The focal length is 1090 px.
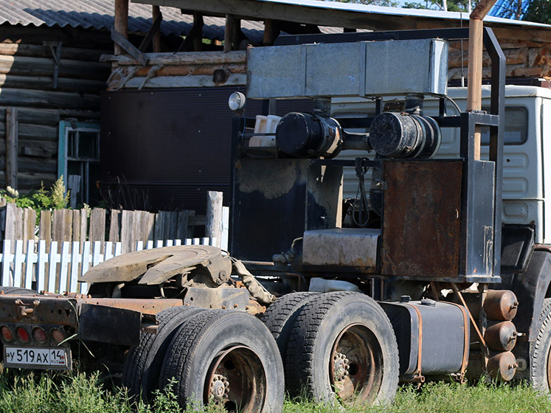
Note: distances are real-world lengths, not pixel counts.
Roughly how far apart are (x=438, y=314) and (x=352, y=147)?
153 cm

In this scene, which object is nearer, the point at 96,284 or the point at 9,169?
the point at 96,284

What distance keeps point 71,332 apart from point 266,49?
139 inches

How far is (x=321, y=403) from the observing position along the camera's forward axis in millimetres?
7409

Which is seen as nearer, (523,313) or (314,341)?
(314,341)

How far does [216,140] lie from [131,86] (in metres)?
2.00

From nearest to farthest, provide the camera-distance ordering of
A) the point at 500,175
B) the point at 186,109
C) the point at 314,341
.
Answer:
the point at 314,341, the point at 500,175, the point at 186,109

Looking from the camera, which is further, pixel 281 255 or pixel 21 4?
pixel 21 4

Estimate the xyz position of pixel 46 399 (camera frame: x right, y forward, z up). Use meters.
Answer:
(-1.47, 7.01, -1.24)

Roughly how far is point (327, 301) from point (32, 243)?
460 cm

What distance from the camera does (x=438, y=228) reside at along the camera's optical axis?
333 inches

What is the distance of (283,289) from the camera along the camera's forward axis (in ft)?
29.9

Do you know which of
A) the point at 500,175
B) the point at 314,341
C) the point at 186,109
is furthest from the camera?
the point at 186,109

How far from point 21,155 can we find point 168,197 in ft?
9.31

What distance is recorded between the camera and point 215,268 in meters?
7.85

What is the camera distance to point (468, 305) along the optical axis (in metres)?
8.90

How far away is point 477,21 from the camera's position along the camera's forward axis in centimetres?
858

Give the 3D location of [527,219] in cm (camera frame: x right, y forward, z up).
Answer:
(214, 928, -11)

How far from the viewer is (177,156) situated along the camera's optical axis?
17866 mm

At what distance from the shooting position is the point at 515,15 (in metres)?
35.1

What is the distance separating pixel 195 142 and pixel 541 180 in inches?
362

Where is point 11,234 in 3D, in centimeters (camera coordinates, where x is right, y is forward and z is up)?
(-279, 1150, -29)

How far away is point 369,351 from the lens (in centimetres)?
787
